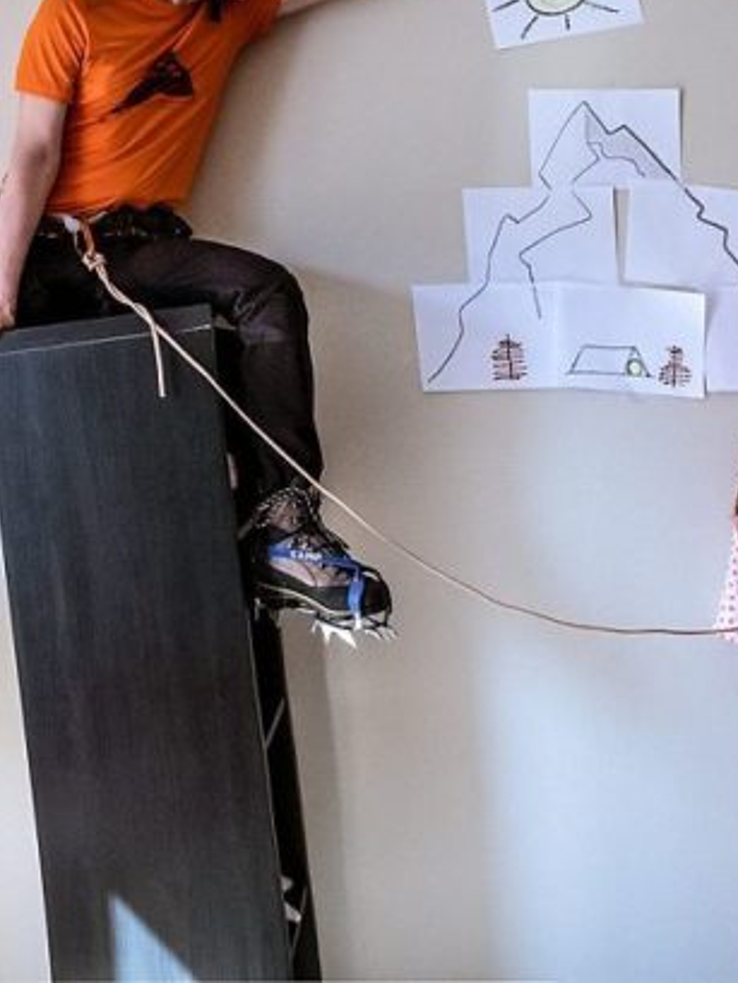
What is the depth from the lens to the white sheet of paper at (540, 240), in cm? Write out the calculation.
Edges: (464, 235), (617, 234)
True span across the line of sight ≈ 26.3 cm
Apparent span = √((617 − 464)² + (235 − 234)²) = 153 px
Focal length ≈ 1210 px
Depth = focal length × true span ÷ apparent span = 1210 × 26.3 ÷ 153 = 208.0 cm
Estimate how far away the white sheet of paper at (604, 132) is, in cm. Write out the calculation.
Edges: (528, 137), (681, 136)
True span across the line of sight ≈ 26.5 cm
Apparent span = √((681 − 528)² + (137 − 136)²) = 153 px
Depth = focal length × true span ÷ apparent span = 1210 × 26.5 ÷ 153 = 209.6 cm
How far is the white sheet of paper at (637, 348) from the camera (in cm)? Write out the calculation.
Edges: (553, 341), (705, 341)
True span across the line of sight ≈ 26.2 cm
Apparent span = 705 − 553 = 152 px
Depth = focal length × true span ÷ apparent span = 1210 × 26.2 ÷ 152 = 208.6 cm
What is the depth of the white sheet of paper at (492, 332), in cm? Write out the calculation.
Edges: (415, 337), (550, 337)
True span across the line of sight ≈ 23.3 cm
Apparent span = 550 − 415 = 135 px
Depth = focal length × true span ÷ apparent span = 1210 × 23.3 ÷ 135 = 208.8 cm
